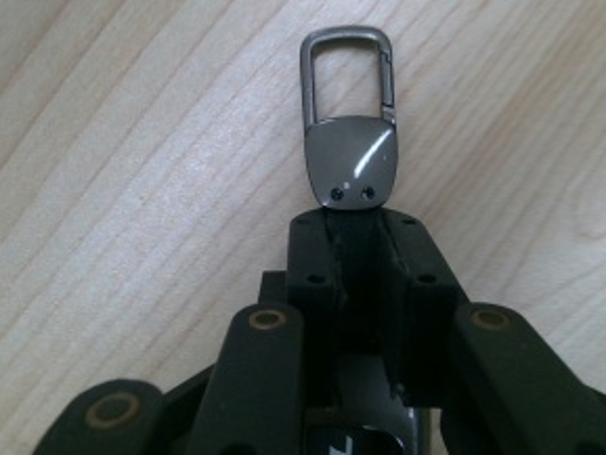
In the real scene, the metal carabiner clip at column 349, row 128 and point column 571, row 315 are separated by 79 mm, point to point.
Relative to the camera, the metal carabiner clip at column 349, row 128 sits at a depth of 89 mm.
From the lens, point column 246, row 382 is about 60 mm away.
